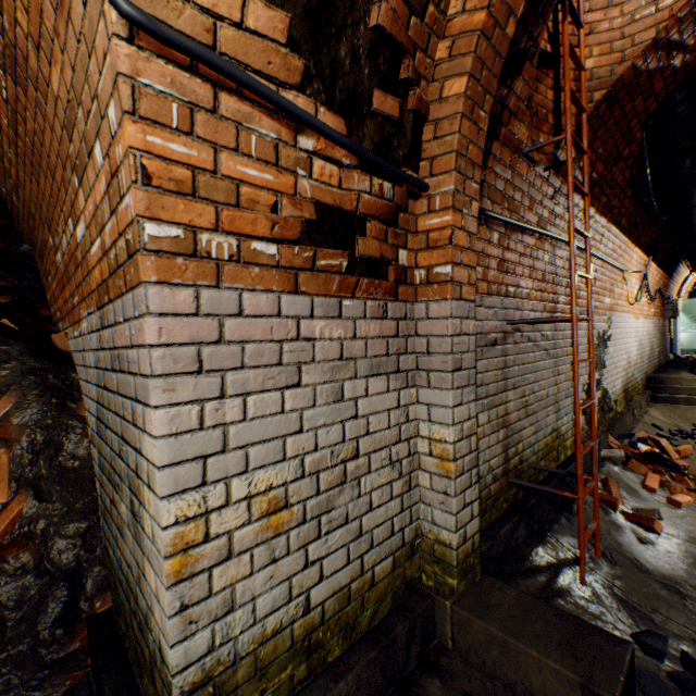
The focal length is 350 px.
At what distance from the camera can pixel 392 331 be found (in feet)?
5.86

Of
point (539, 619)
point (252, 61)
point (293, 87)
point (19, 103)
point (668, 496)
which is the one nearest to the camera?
point (252, 61)

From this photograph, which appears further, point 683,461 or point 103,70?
point 683,461

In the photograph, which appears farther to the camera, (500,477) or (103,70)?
(500,477)

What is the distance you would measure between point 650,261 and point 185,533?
31.1 ft

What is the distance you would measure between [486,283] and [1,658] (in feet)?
10.9

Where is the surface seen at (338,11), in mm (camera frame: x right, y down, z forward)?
(-36, -1306, 1351)

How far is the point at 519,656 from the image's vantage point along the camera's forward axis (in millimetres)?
1541

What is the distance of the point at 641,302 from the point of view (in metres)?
7.30

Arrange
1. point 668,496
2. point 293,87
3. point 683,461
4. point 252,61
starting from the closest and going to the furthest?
point 252,61
point 293,87
point 668,496
point 683,461

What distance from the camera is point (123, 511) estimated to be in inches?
59.0

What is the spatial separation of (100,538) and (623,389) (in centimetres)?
747

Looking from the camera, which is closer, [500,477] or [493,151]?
[493,151]

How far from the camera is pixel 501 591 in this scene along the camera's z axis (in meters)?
1.86

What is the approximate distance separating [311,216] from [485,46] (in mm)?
1246

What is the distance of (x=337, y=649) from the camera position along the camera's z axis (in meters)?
1.53

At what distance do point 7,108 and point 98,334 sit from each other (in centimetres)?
182

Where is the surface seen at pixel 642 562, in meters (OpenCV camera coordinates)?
(2.34, 1.71, 2.77)

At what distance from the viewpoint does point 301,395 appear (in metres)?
1.40

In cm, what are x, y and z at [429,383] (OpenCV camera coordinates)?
(43, 19, 187)

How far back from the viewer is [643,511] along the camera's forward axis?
336cm

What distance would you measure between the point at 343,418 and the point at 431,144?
145cm

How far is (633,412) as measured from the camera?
241 inches
